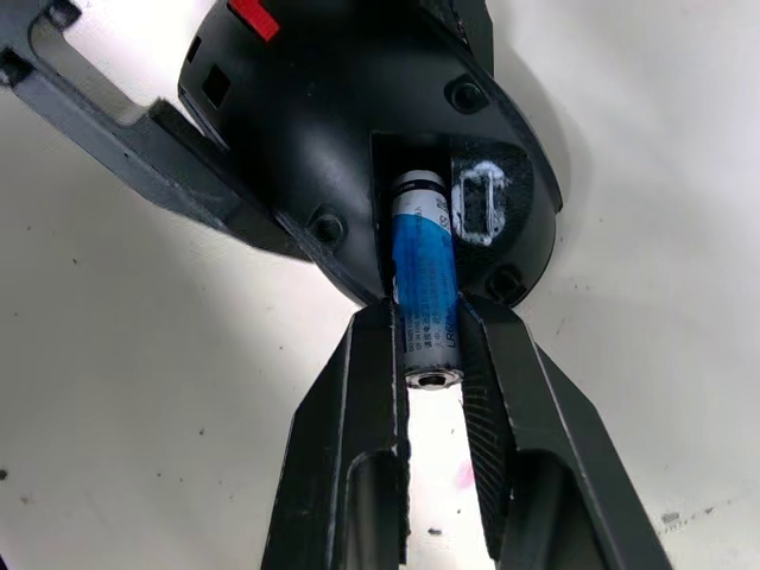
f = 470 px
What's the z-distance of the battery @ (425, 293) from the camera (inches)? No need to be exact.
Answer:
Depth: 4 inches.
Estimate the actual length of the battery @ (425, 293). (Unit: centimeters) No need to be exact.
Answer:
Around 5 centimeters, longest side.
